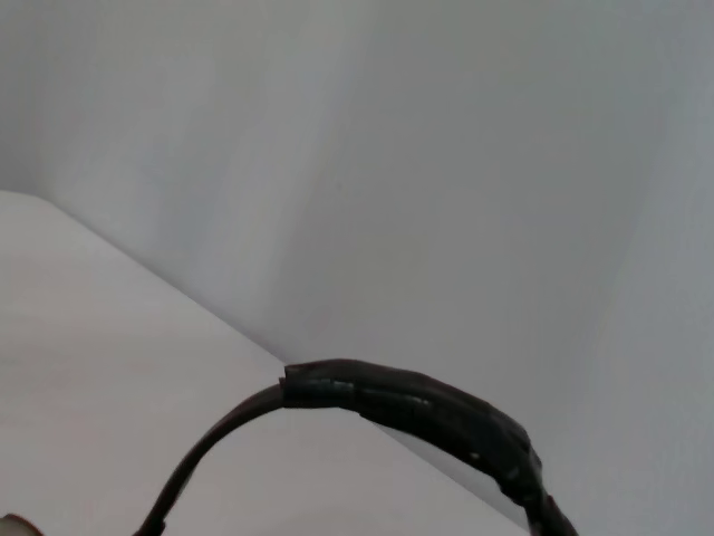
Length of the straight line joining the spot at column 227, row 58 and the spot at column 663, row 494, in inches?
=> Around 19.5 inches
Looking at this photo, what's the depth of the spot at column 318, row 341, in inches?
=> Around 21.9 inches
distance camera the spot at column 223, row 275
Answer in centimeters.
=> Around 62.6 centimeters
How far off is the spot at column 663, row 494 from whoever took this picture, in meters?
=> Around 0.400 meters
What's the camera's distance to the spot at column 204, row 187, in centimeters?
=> Around 64.4 centimeters
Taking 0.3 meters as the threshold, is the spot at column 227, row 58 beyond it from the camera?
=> Yep
